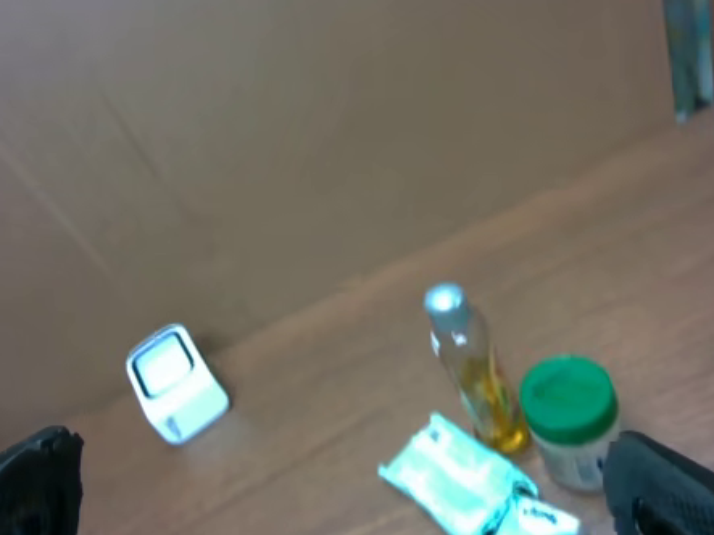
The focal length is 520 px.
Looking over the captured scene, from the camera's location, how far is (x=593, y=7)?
24.51 inches

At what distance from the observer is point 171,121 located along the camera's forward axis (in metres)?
0.619

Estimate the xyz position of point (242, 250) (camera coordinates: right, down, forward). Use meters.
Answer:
(-0.157, -0.023, 0.719)

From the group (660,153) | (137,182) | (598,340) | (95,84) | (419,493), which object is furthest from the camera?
(660,153)

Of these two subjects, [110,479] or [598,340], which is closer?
[598,340]

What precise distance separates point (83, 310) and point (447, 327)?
56.7cm

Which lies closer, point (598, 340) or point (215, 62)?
point (598, 340)

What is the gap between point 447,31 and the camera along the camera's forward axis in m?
0.612

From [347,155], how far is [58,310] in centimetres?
45.7

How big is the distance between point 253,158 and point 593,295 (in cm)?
42.8

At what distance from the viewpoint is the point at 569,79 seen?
2.180 ft

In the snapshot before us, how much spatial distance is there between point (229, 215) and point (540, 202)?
427 mm

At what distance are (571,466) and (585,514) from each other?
4.2 cm

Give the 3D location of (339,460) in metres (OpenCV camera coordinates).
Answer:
(-0.018, 0.194, 0.526)

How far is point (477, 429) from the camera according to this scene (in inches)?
17.84

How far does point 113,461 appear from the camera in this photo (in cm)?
68.4

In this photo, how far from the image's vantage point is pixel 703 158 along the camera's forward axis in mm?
649

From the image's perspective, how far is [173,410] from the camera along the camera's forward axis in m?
0.625

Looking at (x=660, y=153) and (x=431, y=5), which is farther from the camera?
(x=660, y=153)

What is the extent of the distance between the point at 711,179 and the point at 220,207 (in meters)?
0.603

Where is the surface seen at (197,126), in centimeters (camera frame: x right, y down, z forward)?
(-19.2, -17.0, 62.6)

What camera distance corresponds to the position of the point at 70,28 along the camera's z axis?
0.555 m

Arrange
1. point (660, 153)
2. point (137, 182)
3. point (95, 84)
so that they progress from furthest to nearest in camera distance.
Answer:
point (660, 153), point (137, 182), point (95, 84)
